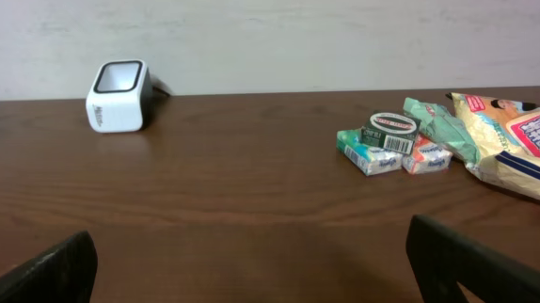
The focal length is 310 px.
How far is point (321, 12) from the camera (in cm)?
53.5
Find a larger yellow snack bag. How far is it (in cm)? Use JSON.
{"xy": [509, 141], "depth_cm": 36.9}
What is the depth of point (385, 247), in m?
0.29
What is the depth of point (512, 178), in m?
0.31
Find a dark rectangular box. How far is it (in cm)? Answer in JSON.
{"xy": [395, 127], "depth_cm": 37.9}
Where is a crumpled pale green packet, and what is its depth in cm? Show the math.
Position in the image: (440, 123)
Endpoints: (406, 98), (479, 156)
Size in the image = √((479 - 406)² + (156 - 98)²) = 93 px
Real size ≈ 12.3 cm
Distance = focal length · real size / size in the image = 310 · 12.3 / 93 = 41.0 cm
